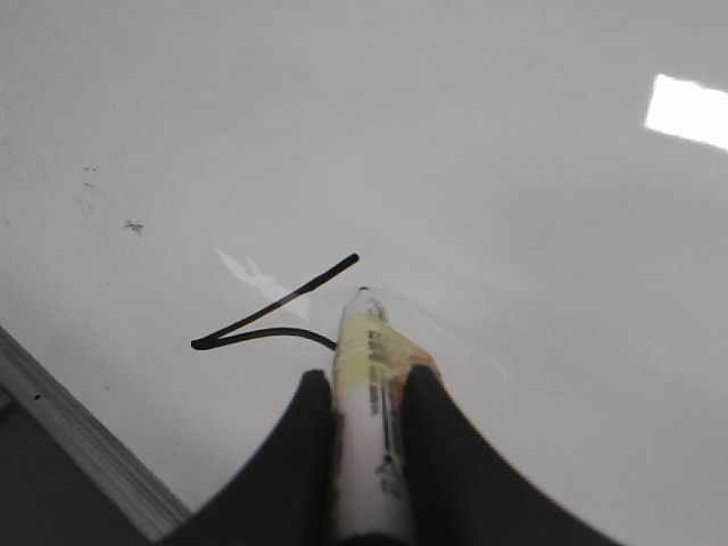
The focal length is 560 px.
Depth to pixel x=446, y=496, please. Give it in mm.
70 millimeters.

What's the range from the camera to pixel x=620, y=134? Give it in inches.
About 7.2 inches.

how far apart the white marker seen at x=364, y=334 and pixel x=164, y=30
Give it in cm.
approx 22.0 centimeters

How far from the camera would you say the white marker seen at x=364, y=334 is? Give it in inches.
I'd say 4.5 inches.

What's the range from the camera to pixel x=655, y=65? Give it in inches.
I'd say 7.2 inches.

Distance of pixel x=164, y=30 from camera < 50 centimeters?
yes

